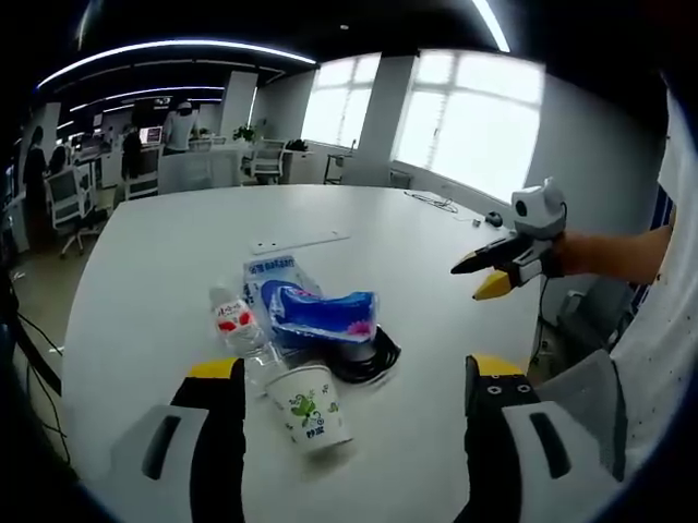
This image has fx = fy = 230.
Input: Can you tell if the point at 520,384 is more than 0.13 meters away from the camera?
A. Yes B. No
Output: B. No
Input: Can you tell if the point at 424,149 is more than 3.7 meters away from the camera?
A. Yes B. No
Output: B. No
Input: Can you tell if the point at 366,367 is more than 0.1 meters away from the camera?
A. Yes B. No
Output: A. Yes
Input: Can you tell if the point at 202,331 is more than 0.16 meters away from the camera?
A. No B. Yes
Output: B. Yes
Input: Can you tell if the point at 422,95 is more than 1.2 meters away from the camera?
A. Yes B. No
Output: A. Yes
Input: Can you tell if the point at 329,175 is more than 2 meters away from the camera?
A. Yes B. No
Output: A. Yes
